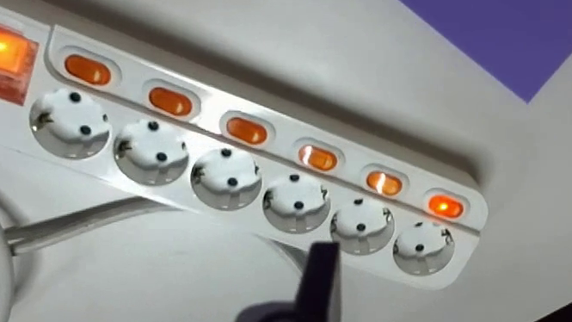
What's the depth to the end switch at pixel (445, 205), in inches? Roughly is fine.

15

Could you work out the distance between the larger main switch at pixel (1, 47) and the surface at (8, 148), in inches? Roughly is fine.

3

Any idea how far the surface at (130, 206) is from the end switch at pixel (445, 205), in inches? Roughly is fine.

8

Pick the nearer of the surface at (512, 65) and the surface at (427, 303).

surface at (512, 65)

